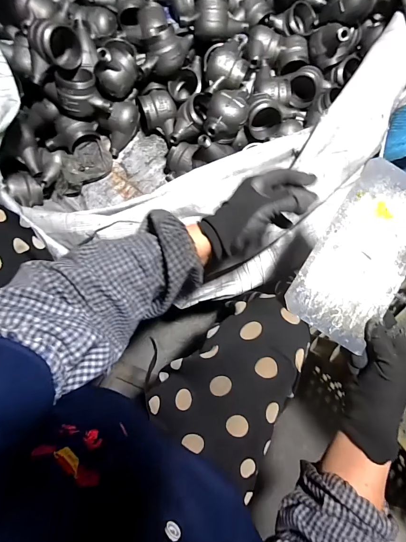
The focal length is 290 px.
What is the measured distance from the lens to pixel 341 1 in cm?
59.0

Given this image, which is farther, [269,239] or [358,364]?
[269,239]

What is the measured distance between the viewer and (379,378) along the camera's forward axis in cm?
33.4

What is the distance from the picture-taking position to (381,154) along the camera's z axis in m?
0.55

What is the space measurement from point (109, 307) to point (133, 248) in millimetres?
66

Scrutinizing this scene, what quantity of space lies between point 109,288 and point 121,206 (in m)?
0.27

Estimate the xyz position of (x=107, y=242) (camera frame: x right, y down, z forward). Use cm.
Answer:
(-10.2, -3.2, 31.6)

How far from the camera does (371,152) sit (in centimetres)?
50.8

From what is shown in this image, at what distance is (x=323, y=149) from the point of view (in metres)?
0.50

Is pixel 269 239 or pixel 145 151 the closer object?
pixel 269 239

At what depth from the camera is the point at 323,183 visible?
1.622ft

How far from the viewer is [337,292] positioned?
368mm

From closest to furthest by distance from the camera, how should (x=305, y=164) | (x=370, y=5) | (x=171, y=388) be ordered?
(x=171, y=388), (x=305, y=164), (x=370, y=5)

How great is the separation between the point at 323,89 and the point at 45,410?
796mm

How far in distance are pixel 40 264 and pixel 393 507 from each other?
95.9 centimetres

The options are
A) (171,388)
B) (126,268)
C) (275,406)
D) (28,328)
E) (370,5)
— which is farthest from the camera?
(370,5)

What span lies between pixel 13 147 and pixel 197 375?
0.66 m

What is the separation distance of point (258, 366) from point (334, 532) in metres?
0.18

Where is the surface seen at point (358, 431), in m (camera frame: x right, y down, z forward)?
(0.183, 0.185, 0.347)

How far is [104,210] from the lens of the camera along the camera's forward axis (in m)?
0.52

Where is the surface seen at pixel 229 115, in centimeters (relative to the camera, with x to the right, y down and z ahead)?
(5.4, -31.5, 56.1)

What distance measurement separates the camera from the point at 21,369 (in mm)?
209

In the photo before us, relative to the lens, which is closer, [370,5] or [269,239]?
[269,239]
